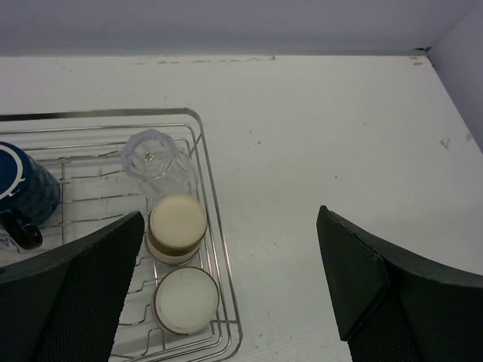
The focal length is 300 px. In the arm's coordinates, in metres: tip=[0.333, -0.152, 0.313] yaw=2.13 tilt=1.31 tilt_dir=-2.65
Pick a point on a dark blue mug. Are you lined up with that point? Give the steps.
Dark blue mug: at (23, 185)
Spot straight below the gripper: (196, 283)
Error right in the image ≈ -0.191 m
Error up in the image ≈ 0.094 m
Image right, in the arm's axes = (cos(yaw), sin(yaw)) = (cos(2.13), sin(2.13)) = (-0.531, 0.848)
Image up, in the arm's axes = (-sin(yaw), cos(yaw)) = (-0.848, -0.531)
Move = error right · image right + error up · image up = -0.191 · (-0.531, 0.848) + 0.094 · (-0.848, -0.531) = (0.022, -0.212) m
New position = tip + move = (0.333, -0.152) + (0.022, -0.212) = (0.355, -0.364) m
Length of the move = √(0.022² + (-0.212)²) = 0.213 m
Lined up (within 0.02 m)? 0.213 ≥ 0.02, so no
